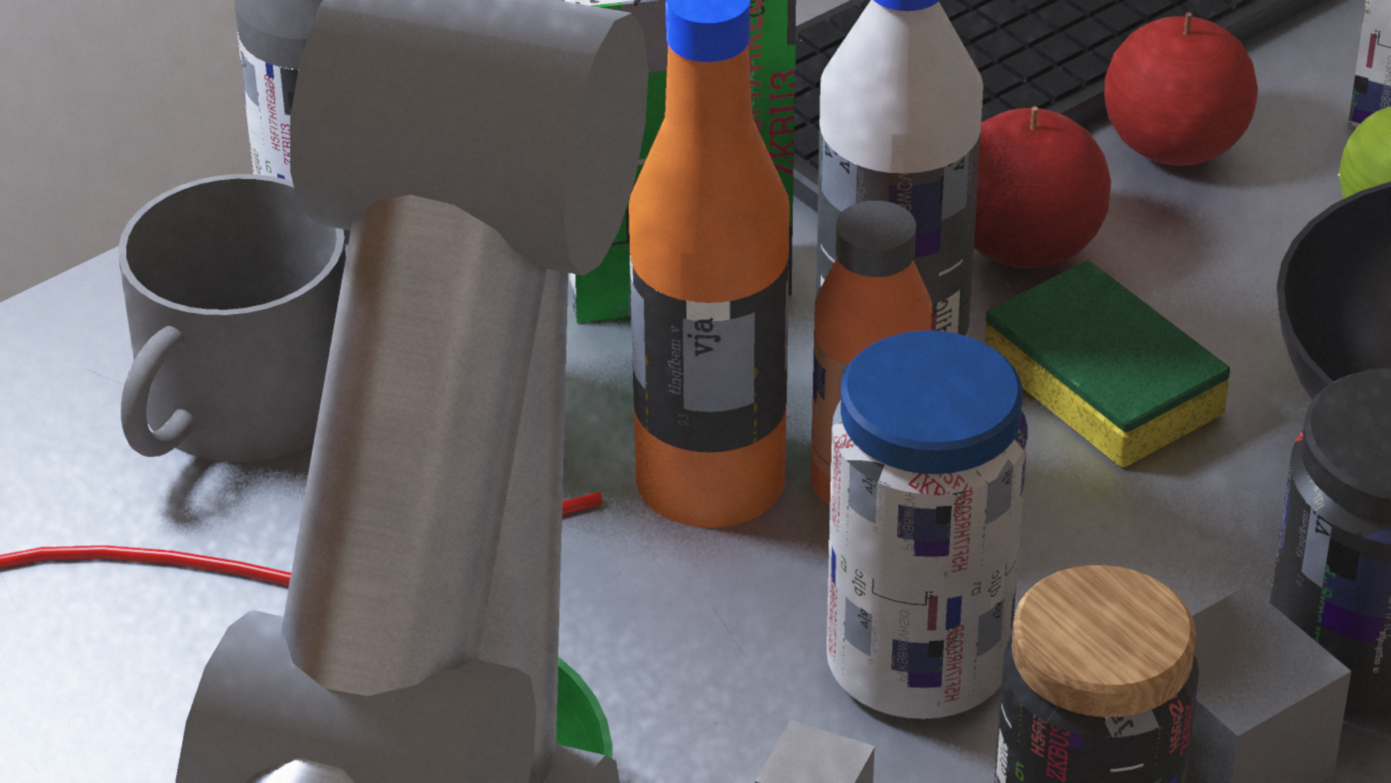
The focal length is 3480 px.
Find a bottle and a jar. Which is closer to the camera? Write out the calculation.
Bottle: at (709, 285), depth ≈ 128.9 cm
Jar: at (1098, 682), depth ≈ 113.0 cm
Comparison: 113.0 < 128.9
Closer to the camera: jar
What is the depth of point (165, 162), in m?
1.710
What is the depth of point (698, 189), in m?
1.270
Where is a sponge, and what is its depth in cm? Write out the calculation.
Pixel: (1108, 363)
Endpoints: (1022, 293), (1192, 430)
Apparent span = sqrt((1192 - 1022)^2 + (430 - 293)^2) = 218 px
True span ≈ 9.2 cm
Distance from the camera = focal length * true span / apparent span = 3480 * 9.2 / 218 = 146.9 cm
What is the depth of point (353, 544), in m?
0.865
